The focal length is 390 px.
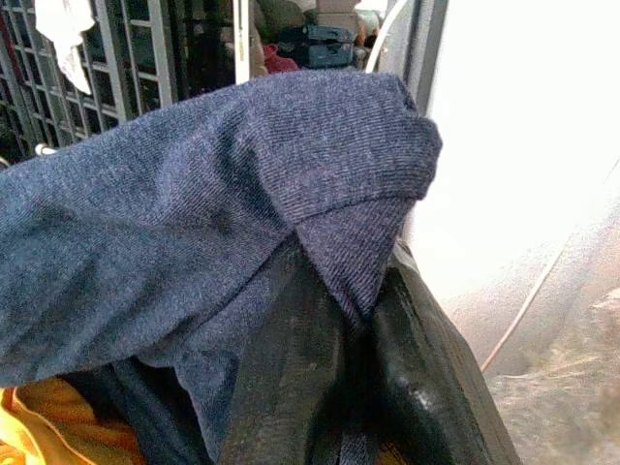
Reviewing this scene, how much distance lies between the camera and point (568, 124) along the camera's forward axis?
0.53m

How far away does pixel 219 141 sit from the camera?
7.1 cm

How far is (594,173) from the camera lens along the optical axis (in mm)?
534

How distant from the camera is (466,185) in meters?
0.66

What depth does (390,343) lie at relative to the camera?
61mm

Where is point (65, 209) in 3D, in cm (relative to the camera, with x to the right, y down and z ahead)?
(-5.5, -0.4, 8.9)

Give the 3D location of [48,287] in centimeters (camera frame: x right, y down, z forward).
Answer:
(-6.9, 1.6, 10.4)

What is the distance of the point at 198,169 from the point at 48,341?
0.288ft

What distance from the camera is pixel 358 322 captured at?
0.07m

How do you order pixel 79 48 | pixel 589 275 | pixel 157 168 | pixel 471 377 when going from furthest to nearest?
pixel 79 48
pixel 589 275
pixel 157 168
pixel 471 377

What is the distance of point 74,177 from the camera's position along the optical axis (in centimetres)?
8.4

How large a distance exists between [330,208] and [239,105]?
0.087 ft

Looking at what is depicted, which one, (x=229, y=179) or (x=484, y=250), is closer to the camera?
(x=229, y=179)

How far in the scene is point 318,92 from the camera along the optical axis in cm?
6.9

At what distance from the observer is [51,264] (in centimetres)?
10.1

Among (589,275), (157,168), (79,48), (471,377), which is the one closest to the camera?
(471,377)

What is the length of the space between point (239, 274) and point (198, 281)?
0.01m

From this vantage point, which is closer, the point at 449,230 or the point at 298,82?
the point at 298,82

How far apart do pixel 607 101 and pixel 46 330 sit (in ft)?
2.06

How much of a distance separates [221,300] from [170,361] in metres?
0.04

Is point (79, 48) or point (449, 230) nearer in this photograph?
point (449, 230)

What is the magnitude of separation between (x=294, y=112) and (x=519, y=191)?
0.63m

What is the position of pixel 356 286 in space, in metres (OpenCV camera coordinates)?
(0.008, 0.010, 0.066)
